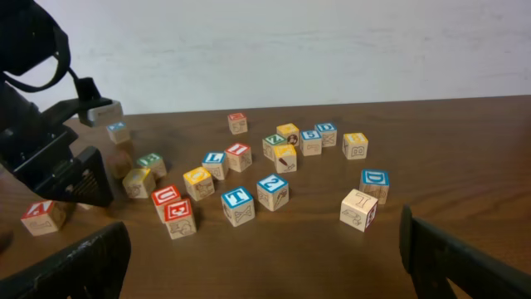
1. To slide the blue-numbered wooden cube at x=236, y=199 away from the pale yellow-faced wooden cube at x=358, y=203, which way should I push it, left or right, from the camera's view?
Left
2. If this photo were flipped left to right, would the green-faced cube at x=152, y=161 appear to the left or right of the pale yellow-faced wooden cube at x=358, y=203?
Right
3. Panning which way, left or right, would be sensible if you want the green-faced cube at x=152, y=161 centred in the shot?
Left
